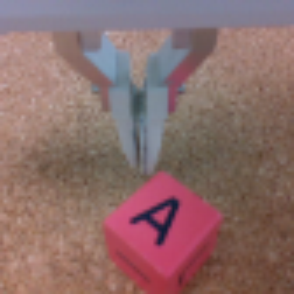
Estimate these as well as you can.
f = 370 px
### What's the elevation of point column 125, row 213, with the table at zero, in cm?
3.5

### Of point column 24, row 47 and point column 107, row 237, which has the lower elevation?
point column 24, row 47

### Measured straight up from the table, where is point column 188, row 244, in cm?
3.4

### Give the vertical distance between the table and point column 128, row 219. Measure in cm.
3.5

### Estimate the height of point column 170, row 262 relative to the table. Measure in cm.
3.4

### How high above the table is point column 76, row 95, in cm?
0.0

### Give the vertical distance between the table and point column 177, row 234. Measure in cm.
3.5

